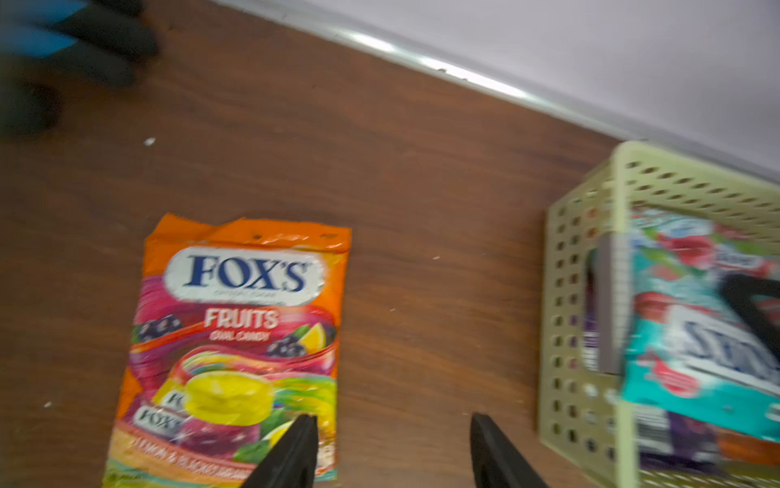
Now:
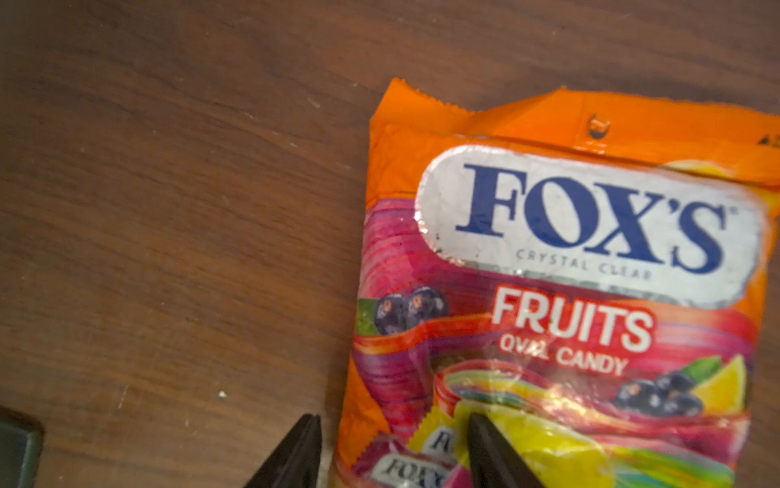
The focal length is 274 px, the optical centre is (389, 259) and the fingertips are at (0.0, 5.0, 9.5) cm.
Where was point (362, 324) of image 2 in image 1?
[132, 338]
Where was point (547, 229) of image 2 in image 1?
[227, 280]
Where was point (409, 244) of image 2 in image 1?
[160, 295]
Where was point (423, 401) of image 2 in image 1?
[164, 374]
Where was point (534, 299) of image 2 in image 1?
[225, 312]
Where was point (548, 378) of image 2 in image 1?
[234, 349]
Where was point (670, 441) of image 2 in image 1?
[296, 369]
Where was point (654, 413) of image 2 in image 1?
[285, 355]
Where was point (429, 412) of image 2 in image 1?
[166, 381]
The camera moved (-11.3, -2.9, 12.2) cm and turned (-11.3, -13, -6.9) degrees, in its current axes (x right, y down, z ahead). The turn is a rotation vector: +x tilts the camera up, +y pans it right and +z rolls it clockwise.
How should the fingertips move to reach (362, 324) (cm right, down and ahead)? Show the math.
Match in image 1: (132, 338)
Lens distortion: small
Corrected for the turn = (132, 338) rotated by (11.3, 13, 6.9) degrees = (231, 252)
Shift in x = 231 - 362 = -131 px
Pixels from centre = 231 - 389 = -158 px
Depth = (focal length * move right - pixels from centre * move ahead) / shift = (274 * (-11.3) - (-158) * 12.2) / (-131) = (-3096.2 - (-1927.6)) / (-131) = -1168.6 / (-131) = 8.9 cm
Right of the camera = (x - centre x) * depth / focal length = (362 - 389) * 8.9 / 274 = -0.9 cm
Down from the camera = (y - centre y) * depth / focal length = (324 - 259) * 8.9 / 274 = 2.1 cm
From the fingertips = (right, down, depth) - fingertips = (-0.9, 2.1, 8.9) - (0.0, 5.0, 9.5) = (-0.9, -2.9, -0.6) cm
Between the fingers? no
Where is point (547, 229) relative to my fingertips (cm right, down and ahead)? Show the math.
Match in image 1: (227, 280)
Lens distortion: small
Corrected for the turn = (227, 280) rotated by (11.3, 13, 6.9) degrees = (303, 212)
Shift in x = 303 - 547 = -244 px
Pixels from centre = 303 - 389 = -86 px
Depth = (focal length * move right - pixels from centre * move ahead) / shift = (274 * (-11.3) - (-86) * 12.2) / (-244) = (-3096.2 - (-1049.2)) / (-244) = -2047 / (-244) = 8.4 cm
Right of the camera = (x - centre x) * depth / focal length = (547 - 389) * 8.4 / 274 = 4.8 cm
Down from the camera = (y - centre y) * depth / focal length = (229 - 259) * 8.4 / 274 = -0.9 cm
From the fingertips = (right, down, depth) - fingertips = (4.8, -0.9, 8.4) - (0.0, 5.0, 9.5) = (4.8, -5.9, -1.1) cm
Between the fingers? no
